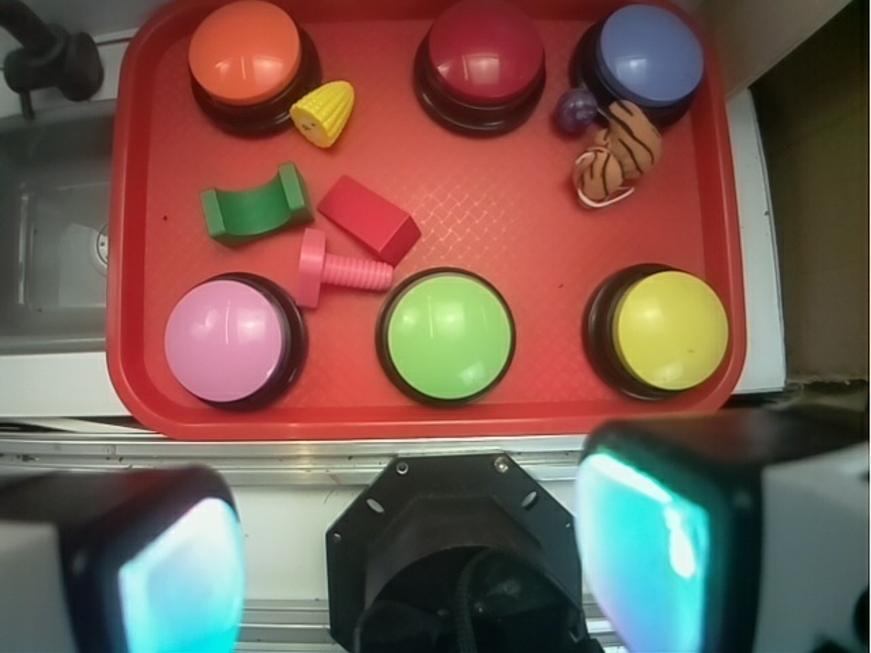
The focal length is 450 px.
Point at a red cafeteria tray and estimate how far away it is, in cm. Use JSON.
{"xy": [494, 207], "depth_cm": 29.6}
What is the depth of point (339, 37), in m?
0.30
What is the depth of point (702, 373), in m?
0.26
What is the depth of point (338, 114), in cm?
27.5
